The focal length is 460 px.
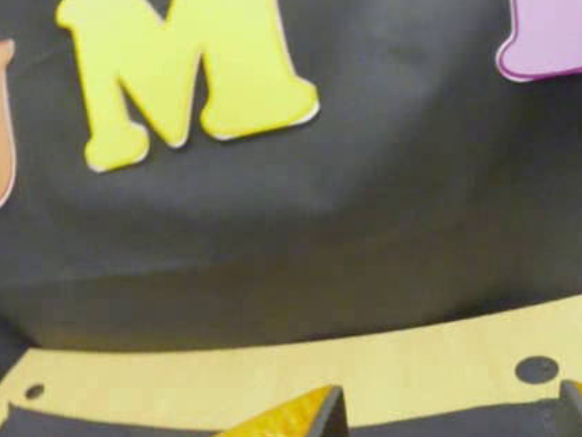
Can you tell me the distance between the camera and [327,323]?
28.28 inches

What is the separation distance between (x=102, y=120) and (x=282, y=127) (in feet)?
0.936

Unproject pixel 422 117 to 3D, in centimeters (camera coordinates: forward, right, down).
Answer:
(55.2, 16.6, -15.0)

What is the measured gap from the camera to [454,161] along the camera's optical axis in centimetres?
57.2

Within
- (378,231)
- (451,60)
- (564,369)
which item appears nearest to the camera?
(564,369)

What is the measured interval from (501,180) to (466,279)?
0.615ft

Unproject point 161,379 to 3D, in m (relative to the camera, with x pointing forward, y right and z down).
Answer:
(0.662, -0.226, 0.280)

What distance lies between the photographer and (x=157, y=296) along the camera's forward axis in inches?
29.24

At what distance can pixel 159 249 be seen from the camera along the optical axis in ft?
2.302

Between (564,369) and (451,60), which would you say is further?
(451,60)

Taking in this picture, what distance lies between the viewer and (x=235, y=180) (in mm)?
639

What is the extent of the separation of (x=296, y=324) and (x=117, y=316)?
1.107ft

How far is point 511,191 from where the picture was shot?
1.883 ft

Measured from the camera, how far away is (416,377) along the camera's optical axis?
19.36 inches

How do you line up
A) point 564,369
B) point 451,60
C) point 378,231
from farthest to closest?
point 378,231
point 451,60
point 564,369

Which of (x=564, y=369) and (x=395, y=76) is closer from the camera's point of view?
(x=564, y=369)

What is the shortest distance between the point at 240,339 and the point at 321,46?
54.3 cm

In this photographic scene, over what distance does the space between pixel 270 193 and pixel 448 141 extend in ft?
0.854

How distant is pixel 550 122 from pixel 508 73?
101 millimetres

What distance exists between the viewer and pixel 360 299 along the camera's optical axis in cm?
68.9

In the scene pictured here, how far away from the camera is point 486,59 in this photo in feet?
1.658

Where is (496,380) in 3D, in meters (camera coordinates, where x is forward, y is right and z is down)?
(0.434, 0.216, 0.211)
